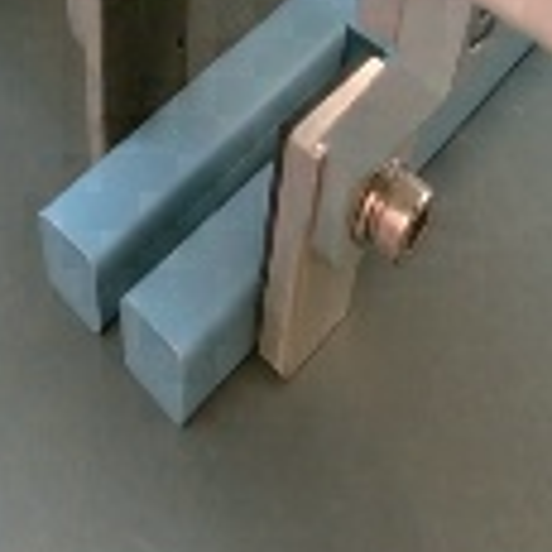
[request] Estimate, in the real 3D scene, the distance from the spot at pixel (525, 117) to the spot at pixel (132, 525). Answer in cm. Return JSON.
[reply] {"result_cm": 12}
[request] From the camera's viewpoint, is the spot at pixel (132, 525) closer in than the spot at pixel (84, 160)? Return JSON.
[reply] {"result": true}
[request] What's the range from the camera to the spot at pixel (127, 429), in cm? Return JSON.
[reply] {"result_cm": 13}
